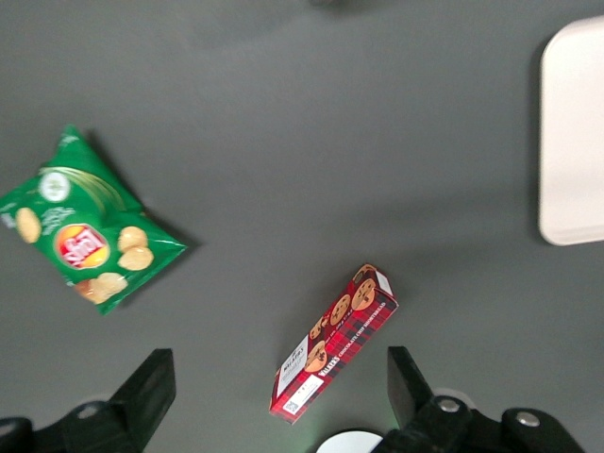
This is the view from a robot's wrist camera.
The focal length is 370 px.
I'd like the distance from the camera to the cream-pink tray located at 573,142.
17.7 in
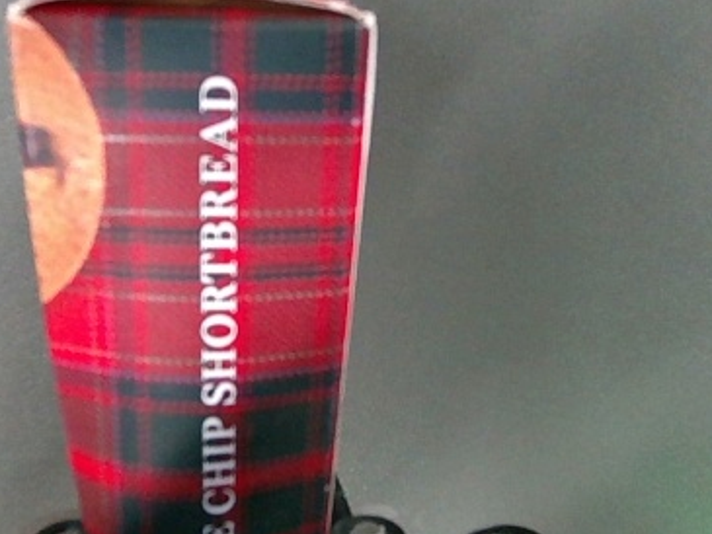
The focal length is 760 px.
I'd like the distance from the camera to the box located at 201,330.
3.5 in
